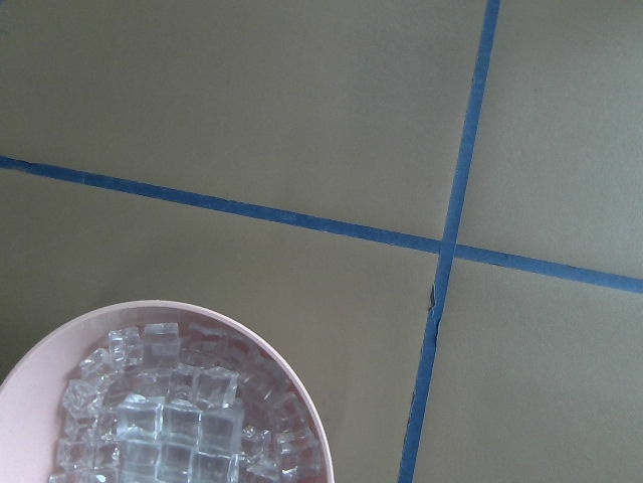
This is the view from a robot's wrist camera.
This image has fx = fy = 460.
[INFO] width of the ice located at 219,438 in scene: 2.4 cm.
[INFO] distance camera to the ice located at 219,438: 29.0 cm.
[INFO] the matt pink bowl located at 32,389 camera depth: 27.9 cm.
